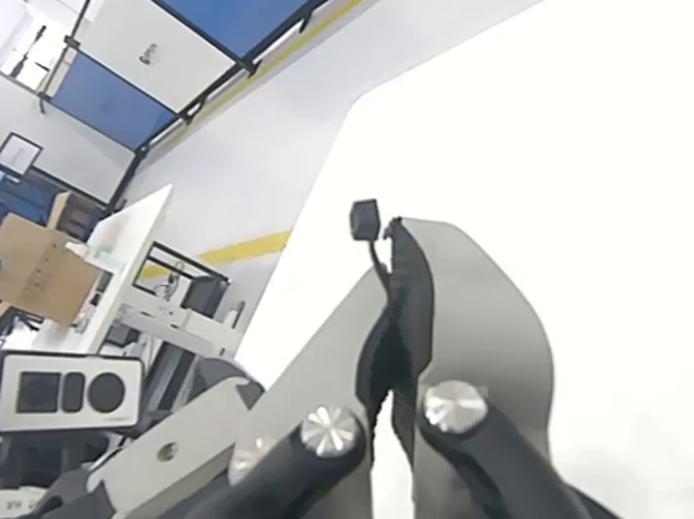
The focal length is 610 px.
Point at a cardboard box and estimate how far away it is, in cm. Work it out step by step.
Pixel: (42, 277)
Opposite edges: (22, 311), (55, 232)
Apparent size = sqrt((55 - 22)^2 + (311 - 232)^2) = 86 px
Actual size ≈ 21.9 cm
Distance = focal length * actual size / apparent size = 610 * 21.9 / 86 = 155.3 cm
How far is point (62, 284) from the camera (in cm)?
157.6
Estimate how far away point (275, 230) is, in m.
2.456
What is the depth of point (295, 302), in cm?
61.0
